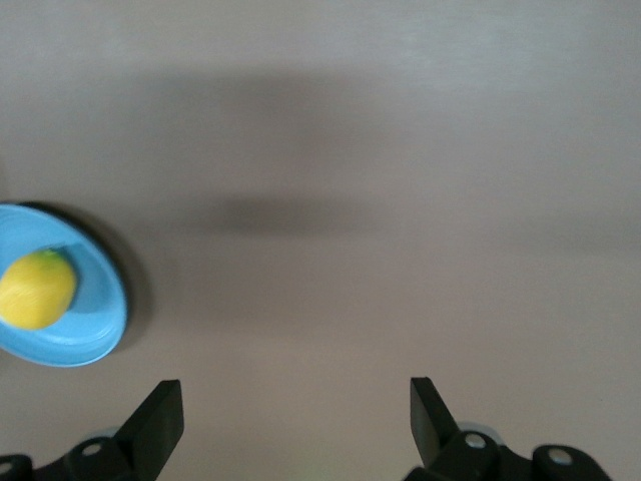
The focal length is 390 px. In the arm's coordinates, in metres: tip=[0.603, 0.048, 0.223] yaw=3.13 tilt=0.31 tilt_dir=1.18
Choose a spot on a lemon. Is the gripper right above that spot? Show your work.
Lemon: at (38, 283)
Going straight down, the gripper lands at: (336, 212)
Error right in the picture ~ -0.286 m
Error up in the picture ~ -0.063 m
Picture right, in the arm's axes = (cos(yaw), sin(yaw)) = (cos(3.13), sin(3.13)) = (-1.000, 0.012)
Picture up, in the arm's axes = (-sin(yaw), cos(yaw)) = (-0.012, -1.000)
Move = error right * picture right + error up * picture up = -0.286 * (-1.000, 0.012) + (-0.063) * (-0.012, -1.000) = (0.287, 0.060) m
Target = tip + move = (0.603, 0.048) + (0.287, 0.060) = (0.890, 0.108) m
Length of the move = sqrt(0.287**2 + 0.060**2) = 0.293 m
Lined up (within 0.02 m)? 0.293 >= 0.02, so no
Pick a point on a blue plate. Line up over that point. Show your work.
Blue plate: at (90, 330)
Going straight down, the gripper lands at: (336, 212)
Error right in the picture ~ -0.283 m
Error up in the picture ~ -0.148 m
Picture right, in the arm's axes = (cos(yaw), sin(yaw)) = (cos(3.13), sin(3.13)) = (-1.000, 0.012)
Picture up, in the arm's axes = (-sin(yaw), cos(yaw)) = (-0.012, -1.000)
Move = error right * picture right + error up * picture up = -0.283 * (-1.000, 0.012) + (-0.148) * (-0.012, -1.000) = (0.285, 0.145) m
Target = tip + move = (0.603, 0.048) + (0.285, 0.145) = (0.888, 0.193) m
Length of the move = sqrt(0.285**2 + 0.145**2) = 0.320 m
Already lined up (within 0.02 m)? 0.320 >= 0.02, so no
